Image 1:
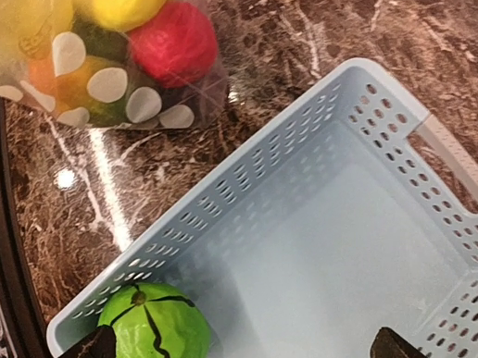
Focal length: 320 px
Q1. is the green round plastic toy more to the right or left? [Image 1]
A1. Left

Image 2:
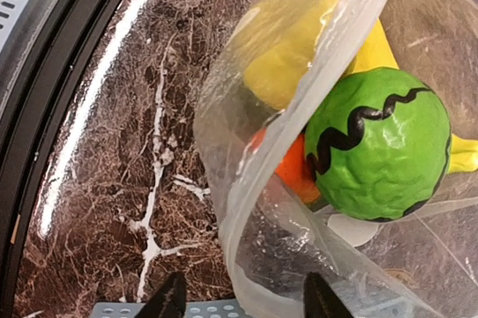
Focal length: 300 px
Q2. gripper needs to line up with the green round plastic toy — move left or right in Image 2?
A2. Right

